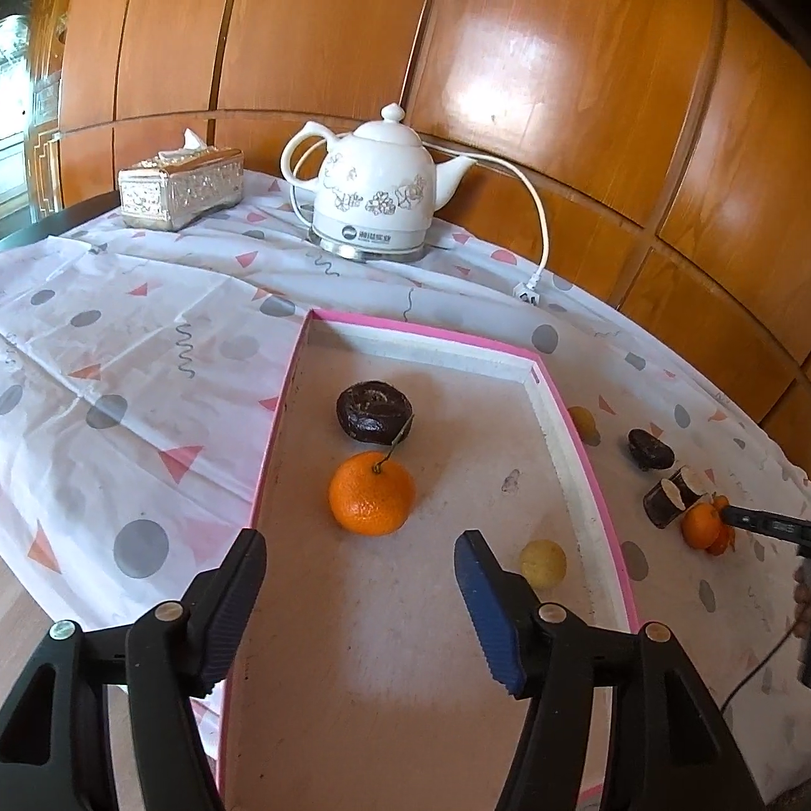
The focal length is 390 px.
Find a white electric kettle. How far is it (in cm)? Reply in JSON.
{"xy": [375, 194], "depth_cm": 36.2}
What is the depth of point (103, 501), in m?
0.171
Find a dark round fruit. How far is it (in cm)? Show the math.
Position in the image: (373, 412)
Opposite edges: (338, 399), (410, 427)
Apparent size = √((410 - 338)² + (427 - 399)²) = 77 px
Physical size ≈ 4.5 cm
Distance = focal length × physical size / apparent size = 390 × 4.5 / 77 = 22.8 cm
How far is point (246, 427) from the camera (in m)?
0.224
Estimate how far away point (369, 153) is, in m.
0.342
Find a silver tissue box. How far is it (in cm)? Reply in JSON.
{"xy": [181, 186], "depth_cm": 39.4}
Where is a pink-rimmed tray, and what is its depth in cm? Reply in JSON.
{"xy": [590, 475], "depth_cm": 20.6}
